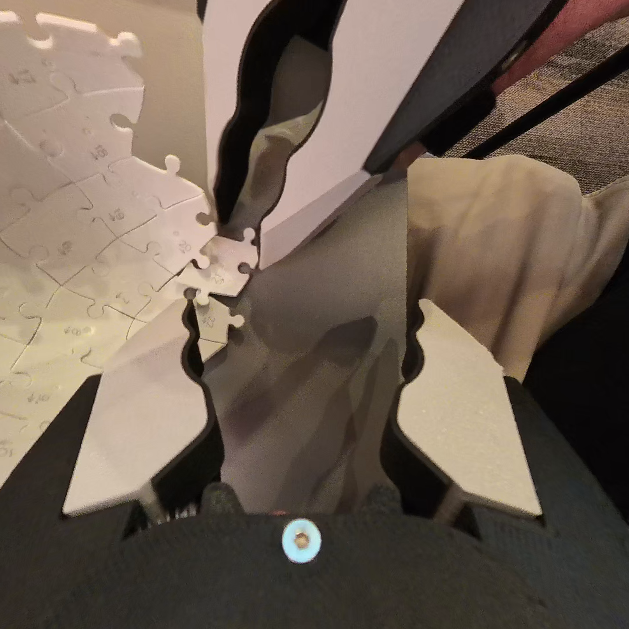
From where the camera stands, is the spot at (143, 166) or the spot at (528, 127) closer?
The spot at (143, 166)

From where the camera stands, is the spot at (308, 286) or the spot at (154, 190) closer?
The spot at (154, 190)

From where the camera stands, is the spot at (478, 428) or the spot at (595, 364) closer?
The spot at (478, 428)

